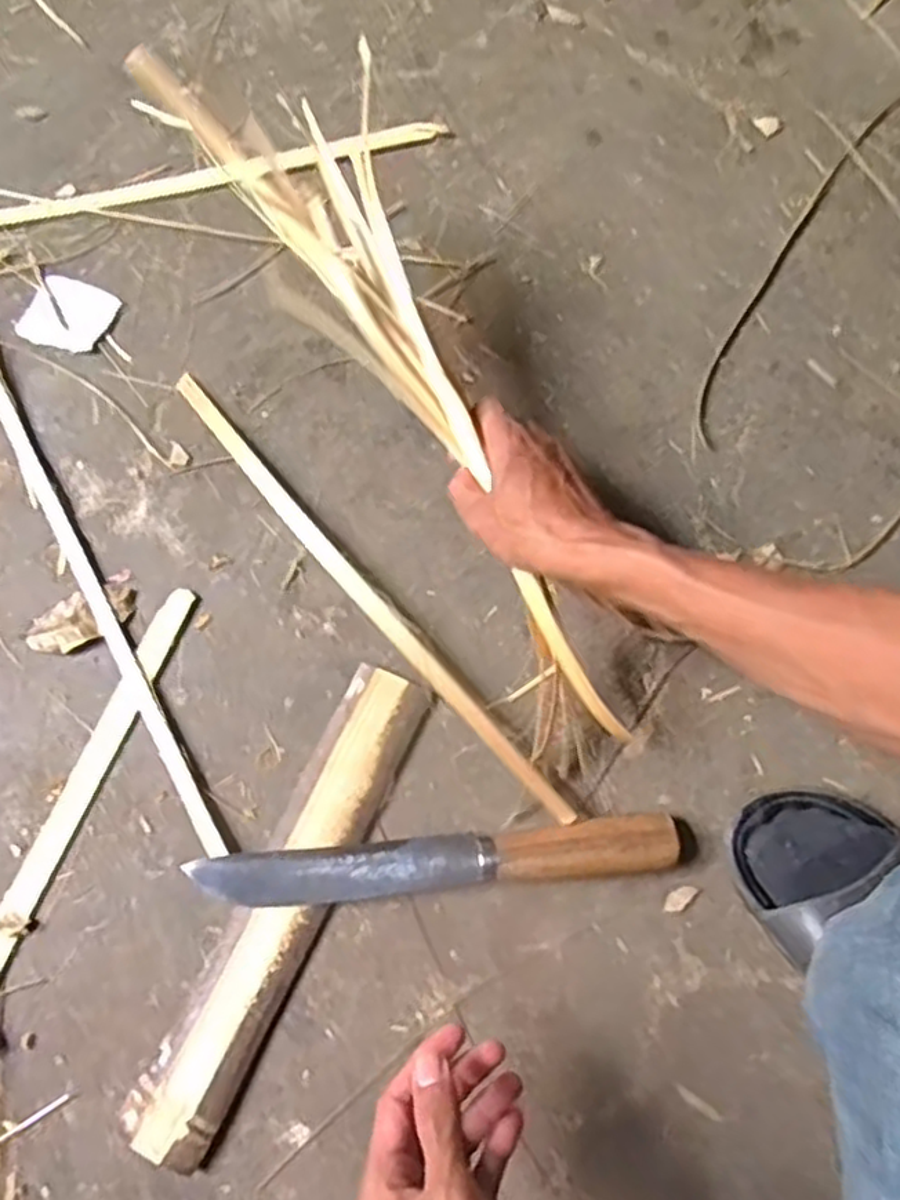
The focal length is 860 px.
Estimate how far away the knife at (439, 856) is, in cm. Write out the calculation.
Edges: (202, 888), (693, 839)
True size parallel to the image plane ≈ 31.2 cm
Size in the image = √((693 - 202)² + (888 - 839)²) = 493 px
Depth = focal length × true size / size in the image = 860 × 31.2 / 493 = 54.4 cm
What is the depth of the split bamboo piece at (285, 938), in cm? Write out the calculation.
Edges: (408, 681), (150, 1160)
True size parallel to the image plane ≈ 34.3 cm
Size in the image = √((408 - 150)² + (1160 - 681)²) = 544 px
Depth = focal length × true size / size in the image = 860 × 34.3 / 544 = 54.2 cm
